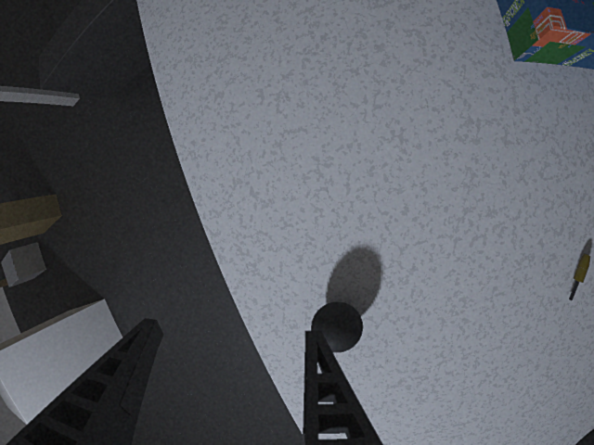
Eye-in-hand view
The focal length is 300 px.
To be in line with the plug seen at (x=580, y=273), the fingertips should slide twenty-five centimetres to the right.
To face the box seen at (x=550, y=31) head-on, the hand should translate seventeen centimetres to the right and twelve centimetres up.
For the TCP to aim directly at point (x=277, y=62), the required in-plane correction is zero centimetres to the right and eight centimetres up.
The side offset from the fingertips to point (x=394, y=327) works out to ten centimetres to the right.
To bring the tool in line with the ball seen at (x=339, y=325), nudge it right.
For alignment with point (x=306, y=144), the direction of travel is right.
From the viewpoint of this photo, the plug seen at (x=580, y=273) is sixteen centimetres away.
